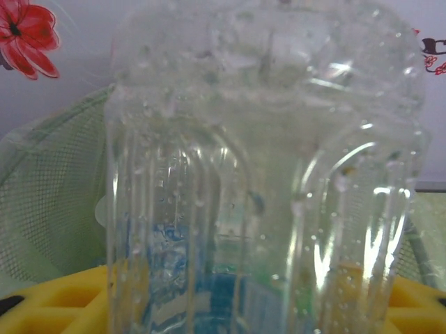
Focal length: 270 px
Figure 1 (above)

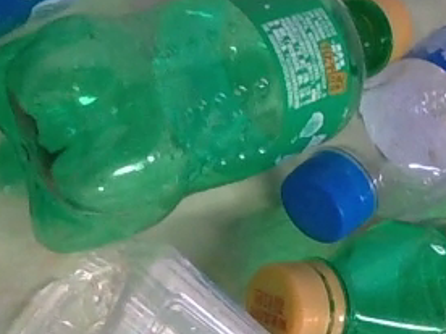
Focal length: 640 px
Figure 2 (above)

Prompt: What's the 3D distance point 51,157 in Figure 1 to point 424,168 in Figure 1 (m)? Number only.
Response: 0.705

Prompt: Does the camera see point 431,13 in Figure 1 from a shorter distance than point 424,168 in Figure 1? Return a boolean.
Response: True

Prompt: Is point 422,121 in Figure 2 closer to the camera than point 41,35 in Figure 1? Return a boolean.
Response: True

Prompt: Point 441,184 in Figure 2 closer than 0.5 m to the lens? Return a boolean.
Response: True

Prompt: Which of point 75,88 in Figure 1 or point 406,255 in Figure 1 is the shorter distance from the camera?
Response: point 406,255 in Figure 1

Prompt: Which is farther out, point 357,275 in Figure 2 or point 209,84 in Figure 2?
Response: point 357,275 in Figure 2

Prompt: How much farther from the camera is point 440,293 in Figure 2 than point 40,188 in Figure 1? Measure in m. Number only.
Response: 0.046

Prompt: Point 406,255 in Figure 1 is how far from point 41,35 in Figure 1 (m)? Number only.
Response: 0.372

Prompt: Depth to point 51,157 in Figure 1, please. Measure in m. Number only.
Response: 0.169

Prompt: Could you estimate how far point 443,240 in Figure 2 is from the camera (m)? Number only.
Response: 0.223

